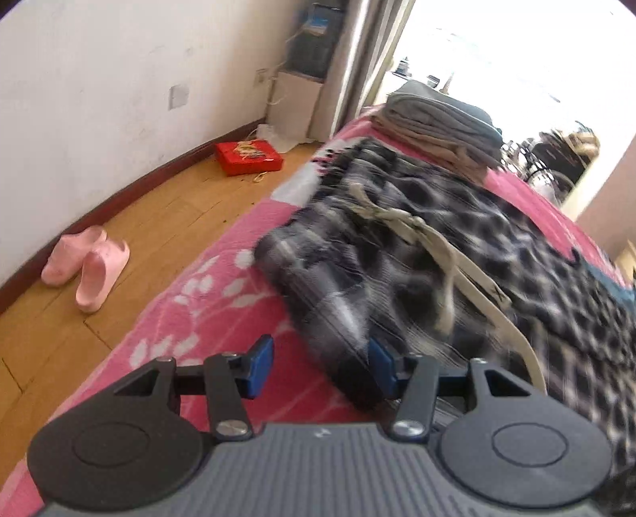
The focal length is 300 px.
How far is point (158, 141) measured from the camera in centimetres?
86.1

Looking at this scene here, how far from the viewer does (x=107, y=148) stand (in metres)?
0.669

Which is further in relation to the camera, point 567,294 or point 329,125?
point 329,125

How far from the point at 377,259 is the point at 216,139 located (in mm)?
1179

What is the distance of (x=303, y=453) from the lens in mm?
50

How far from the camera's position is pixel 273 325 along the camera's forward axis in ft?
0.608

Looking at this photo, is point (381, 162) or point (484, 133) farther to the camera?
point (484, 133)

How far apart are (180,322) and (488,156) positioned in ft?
1.685

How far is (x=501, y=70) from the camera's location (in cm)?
212.7

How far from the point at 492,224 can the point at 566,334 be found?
0.176 metres

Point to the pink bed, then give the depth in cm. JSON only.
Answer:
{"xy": [222, 302], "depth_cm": 19.2}

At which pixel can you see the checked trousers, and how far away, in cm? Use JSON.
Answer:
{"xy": [419, 274], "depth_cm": 23.5}

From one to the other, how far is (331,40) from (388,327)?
1401 millimetres

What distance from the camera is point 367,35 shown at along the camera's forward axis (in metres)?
1.168

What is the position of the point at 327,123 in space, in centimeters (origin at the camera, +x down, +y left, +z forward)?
(-68.6, -4.5, 139.9)

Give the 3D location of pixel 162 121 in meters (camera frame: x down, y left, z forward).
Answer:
(-0.466, 0.523, 0.827)

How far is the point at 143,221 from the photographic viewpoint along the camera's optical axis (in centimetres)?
82.6

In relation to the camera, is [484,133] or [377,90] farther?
[377,90]

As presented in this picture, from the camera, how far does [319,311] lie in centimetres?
16.7
